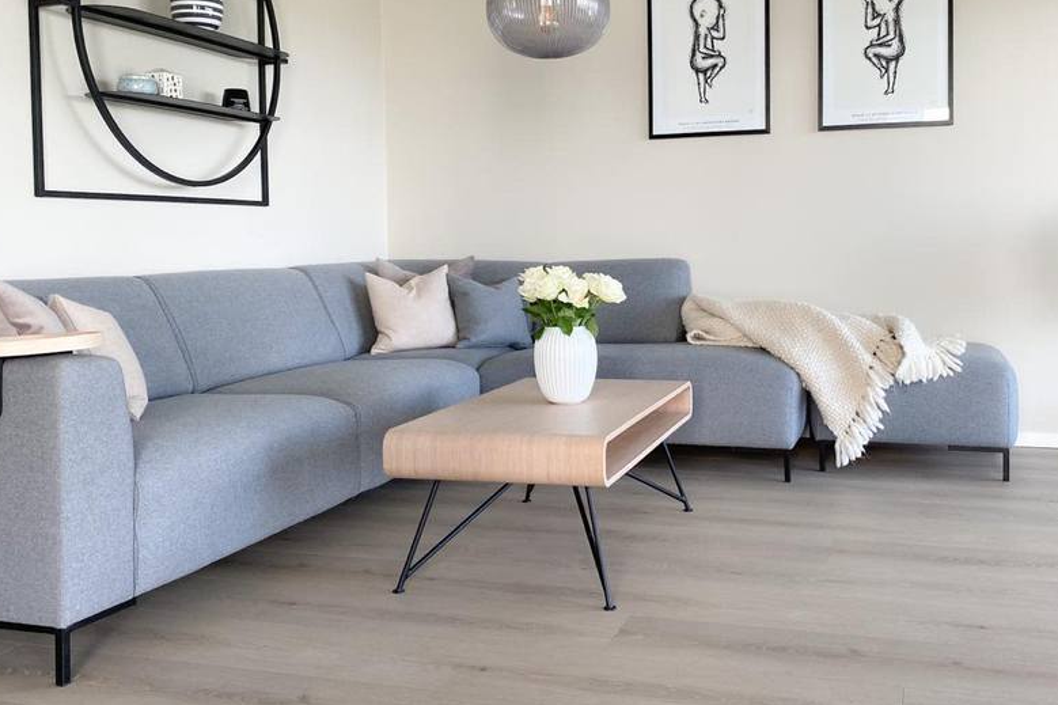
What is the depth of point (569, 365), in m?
2.777
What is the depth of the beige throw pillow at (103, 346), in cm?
248.6
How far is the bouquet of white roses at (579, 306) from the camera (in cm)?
278.1
